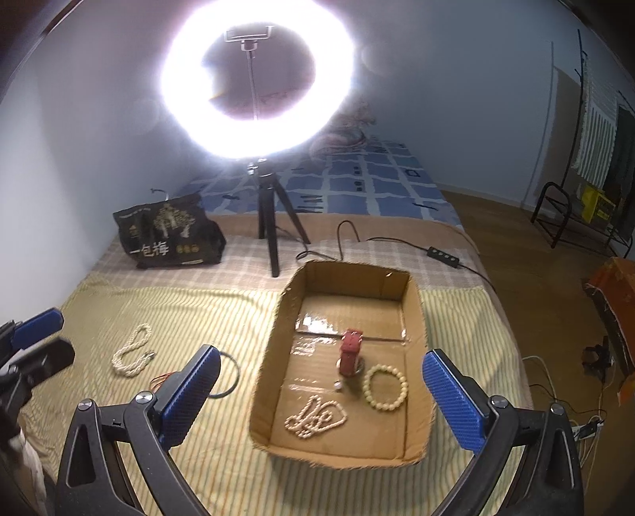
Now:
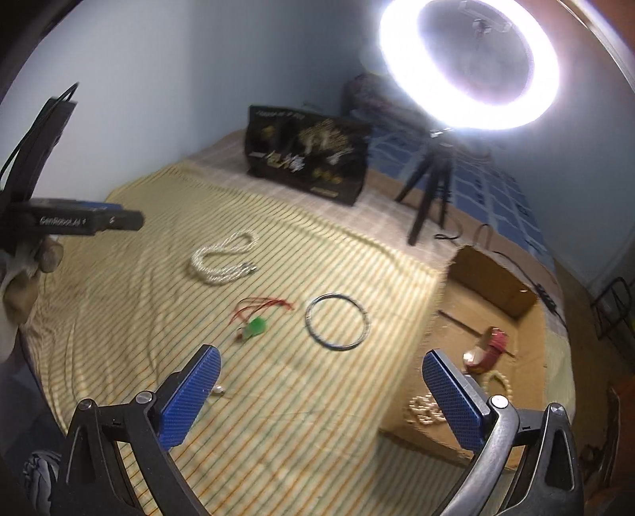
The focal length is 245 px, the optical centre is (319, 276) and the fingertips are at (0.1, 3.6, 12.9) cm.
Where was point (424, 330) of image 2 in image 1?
[275, 357]
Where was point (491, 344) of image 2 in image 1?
[343, 349]
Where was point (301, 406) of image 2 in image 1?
[207, 446]
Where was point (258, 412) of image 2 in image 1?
[183, 457]
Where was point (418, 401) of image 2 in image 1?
[292, 420]
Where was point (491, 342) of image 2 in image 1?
[343, 346]
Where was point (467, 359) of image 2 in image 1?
[338, 366]
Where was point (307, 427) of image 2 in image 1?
[216, 460]
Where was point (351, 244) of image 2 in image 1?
[217, 303]
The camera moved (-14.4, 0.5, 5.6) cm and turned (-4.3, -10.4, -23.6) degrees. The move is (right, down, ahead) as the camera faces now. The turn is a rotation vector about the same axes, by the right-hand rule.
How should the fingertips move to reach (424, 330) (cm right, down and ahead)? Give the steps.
Match in image 1: (275, 357)
Lens distortion: too large to triangulate
Depth: about 24.5 cm
Right of the camera: about 11.4 cm
Down from the camera: about 5.9 cm
Offset = (right, down, depth) - fingertips = (11.4, 5.9, 24.5) - (0.1, 3.6, 12.9) = (11.3, 2.3, 11.6) cm
Between the fingers? no
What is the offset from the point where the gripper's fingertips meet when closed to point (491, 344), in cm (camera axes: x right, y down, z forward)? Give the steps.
Match in image 1: (343, 349)
Lens distortion: too large to triangulate
Depth: about 20.3 cm
Right of the camera: about 18.0 cm
Down from the camera: about 7.2 cm
Offset = (right, down, depth) - fingertips = (18.0, 7.2, 20.3) - (0.1, 3.6, 12.9) = (17.9, 3.6, 7.4) cm
Between the fingers? no
